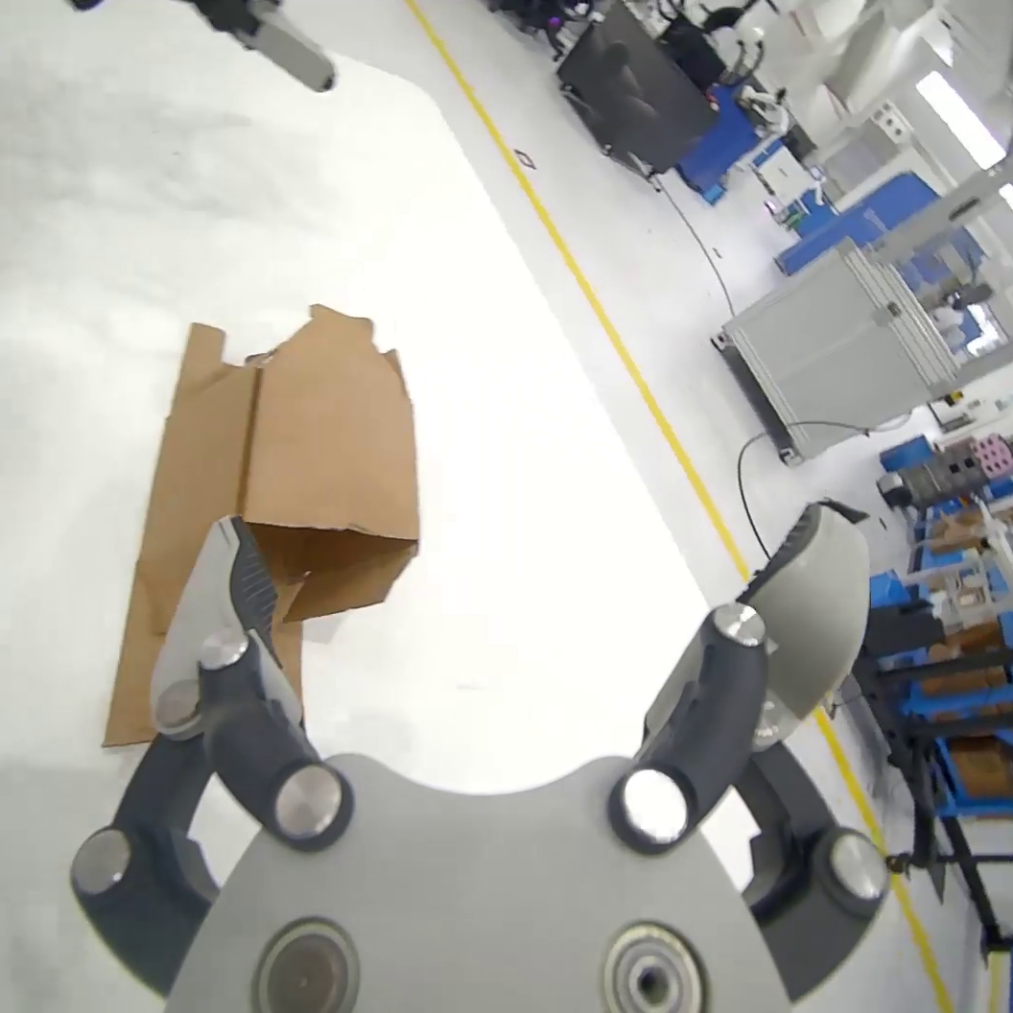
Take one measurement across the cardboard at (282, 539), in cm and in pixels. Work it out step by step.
Actual size ~ 13.4 cm
Endpoints: (146, 512), (406, 564)
Apparent size = sqrt((406 - 146)**2 + (564 - 512)**2) = 265 px
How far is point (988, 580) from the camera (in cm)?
201.2
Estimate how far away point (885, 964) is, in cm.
140.4
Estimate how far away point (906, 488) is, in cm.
434.0
